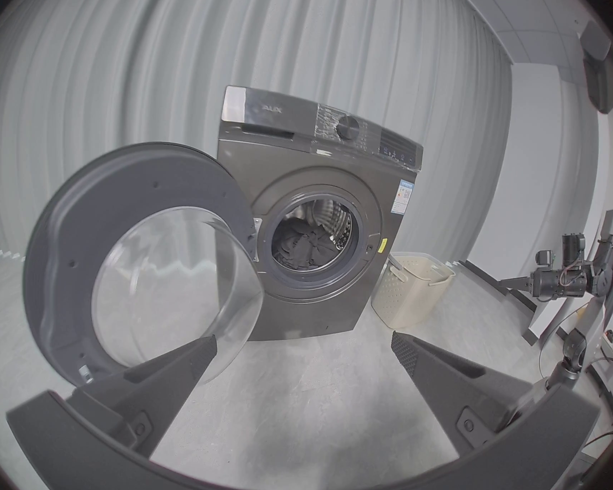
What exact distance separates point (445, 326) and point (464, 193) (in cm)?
128.0

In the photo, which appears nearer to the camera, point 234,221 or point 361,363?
point 234,221

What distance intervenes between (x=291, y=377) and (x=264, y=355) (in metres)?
0.135

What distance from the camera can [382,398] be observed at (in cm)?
54.9

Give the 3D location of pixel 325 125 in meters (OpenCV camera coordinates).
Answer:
(0.045, -0.282, 0.390)

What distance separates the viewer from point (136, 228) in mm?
164

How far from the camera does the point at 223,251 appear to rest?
1.064ft

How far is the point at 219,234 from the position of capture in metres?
0.300

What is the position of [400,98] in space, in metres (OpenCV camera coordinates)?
(0.588, -0.905, 0.886)

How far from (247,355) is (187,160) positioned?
2.278 ft

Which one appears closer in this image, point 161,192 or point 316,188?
point 161,192

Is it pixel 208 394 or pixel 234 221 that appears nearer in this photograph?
pixel 234 221

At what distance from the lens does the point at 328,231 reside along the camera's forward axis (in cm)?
82.0

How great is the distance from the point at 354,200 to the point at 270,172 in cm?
25.0

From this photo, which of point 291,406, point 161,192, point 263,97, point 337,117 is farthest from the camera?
point 291,406

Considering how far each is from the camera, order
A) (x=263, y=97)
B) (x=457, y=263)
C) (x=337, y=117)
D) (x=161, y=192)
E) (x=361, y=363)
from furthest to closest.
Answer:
(x=457, y=263) → (x=361, y=363) → (x=337, y=117) → (x=263, y=97) → (x=161, y=192)

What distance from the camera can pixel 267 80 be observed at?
26.43 inches

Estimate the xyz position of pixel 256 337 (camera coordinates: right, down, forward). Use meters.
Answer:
(-0.196, 0.373, 0.678)

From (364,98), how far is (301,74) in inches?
15.36

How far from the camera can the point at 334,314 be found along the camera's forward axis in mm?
726

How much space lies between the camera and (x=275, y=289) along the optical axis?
58.8 cm

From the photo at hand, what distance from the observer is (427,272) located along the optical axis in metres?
1.036

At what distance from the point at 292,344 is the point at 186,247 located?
651 mm
